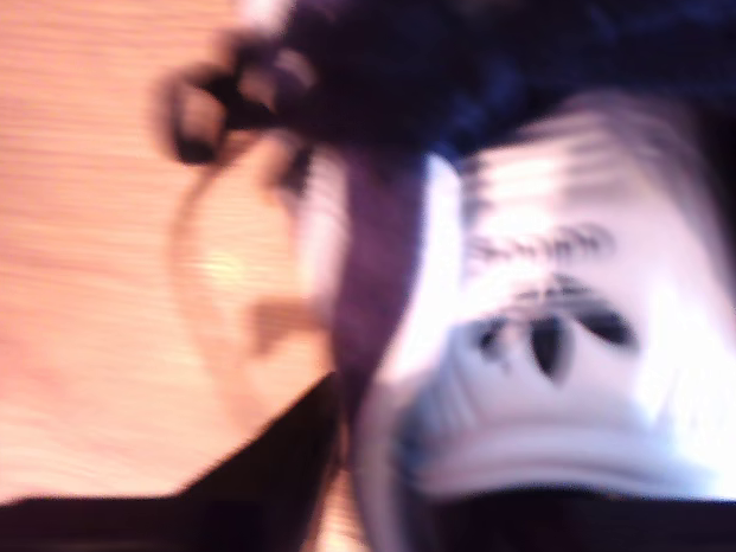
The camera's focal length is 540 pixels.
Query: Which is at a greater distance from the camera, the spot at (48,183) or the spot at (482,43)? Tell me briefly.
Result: It would be the spot at (48,183).
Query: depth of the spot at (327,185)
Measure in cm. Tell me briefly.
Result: 14.1 cm or so.
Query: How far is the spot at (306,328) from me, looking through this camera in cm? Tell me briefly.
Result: Its depth is about 16.3 cm.
